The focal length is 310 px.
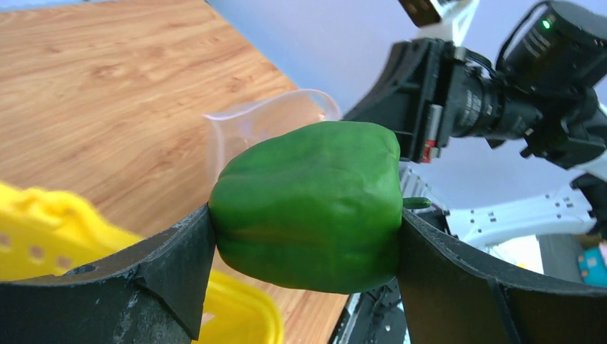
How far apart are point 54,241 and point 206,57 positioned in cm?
57.5

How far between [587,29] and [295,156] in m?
0.243

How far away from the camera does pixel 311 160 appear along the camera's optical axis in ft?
0.427

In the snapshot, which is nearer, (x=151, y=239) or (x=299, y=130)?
(x=151, y=239)

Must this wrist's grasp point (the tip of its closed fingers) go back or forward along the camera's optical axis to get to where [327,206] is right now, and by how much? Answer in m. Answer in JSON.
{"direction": "back", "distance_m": 0.034}

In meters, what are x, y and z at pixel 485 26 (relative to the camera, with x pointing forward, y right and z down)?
(0.601, 0.347, -0.290)

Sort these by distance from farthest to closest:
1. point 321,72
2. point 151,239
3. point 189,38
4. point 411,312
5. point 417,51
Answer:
point 321,72, point 189,38, point 417,51, point 411,312, point 151,239

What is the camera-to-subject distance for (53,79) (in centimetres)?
45.5

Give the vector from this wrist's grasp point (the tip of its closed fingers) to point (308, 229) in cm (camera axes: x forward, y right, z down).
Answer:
(-3.1, 0.1, 0.3)

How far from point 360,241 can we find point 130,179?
1.367 feet

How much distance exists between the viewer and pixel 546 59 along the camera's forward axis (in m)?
0.240

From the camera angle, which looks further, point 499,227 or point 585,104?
point 499,227

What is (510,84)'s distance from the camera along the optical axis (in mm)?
272

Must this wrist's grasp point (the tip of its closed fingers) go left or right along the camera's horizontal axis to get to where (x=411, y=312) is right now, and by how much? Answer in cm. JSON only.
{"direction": "right", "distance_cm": 4.1}

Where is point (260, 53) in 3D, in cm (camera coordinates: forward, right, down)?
(77.5, -12.1, -30.4)

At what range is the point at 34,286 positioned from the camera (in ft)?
0.149

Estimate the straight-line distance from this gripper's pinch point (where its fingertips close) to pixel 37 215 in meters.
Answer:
0.137

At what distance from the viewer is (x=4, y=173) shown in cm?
36.2

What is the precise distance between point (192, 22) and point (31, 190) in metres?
0.659

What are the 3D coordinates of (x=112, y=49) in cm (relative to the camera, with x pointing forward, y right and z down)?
(54.1, -34.7, -22.2)

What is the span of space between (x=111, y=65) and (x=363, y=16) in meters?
0.516

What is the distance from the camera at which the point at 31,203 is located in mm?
155

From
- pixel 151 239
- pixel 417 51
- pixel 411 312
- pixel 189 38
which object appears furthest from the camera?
pixel 189 38

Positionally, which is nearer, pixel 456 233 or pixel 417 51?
pixel 417 51

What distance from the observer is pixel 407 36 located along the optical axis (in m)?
0.671

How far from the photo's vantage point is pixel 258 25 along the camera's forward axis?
2.655 ft

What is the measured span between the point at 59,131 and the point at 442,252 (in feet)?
1.676
